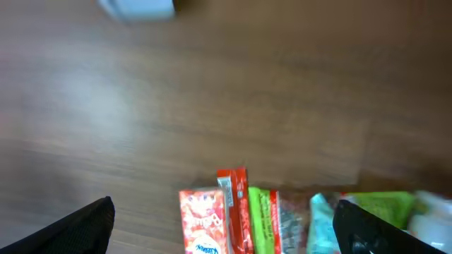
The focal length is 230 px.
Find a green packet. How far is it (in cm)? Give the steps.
Pixel: (278, 209)
Opposite edges: (252, 220), (308, 225)
Span in pixels = √((308 − 252)² + (225 − 220)²) = 56 px
Physical span ≈ 6.1 cm
Depth = focal length × physical span ÷ span in pixels = 230 × 6.1 ÷ 56 = 25.1 cm
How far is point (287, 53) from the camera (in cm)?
28.8
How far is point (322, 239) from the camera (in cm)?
22.0
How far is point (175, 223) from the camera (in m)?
0.276
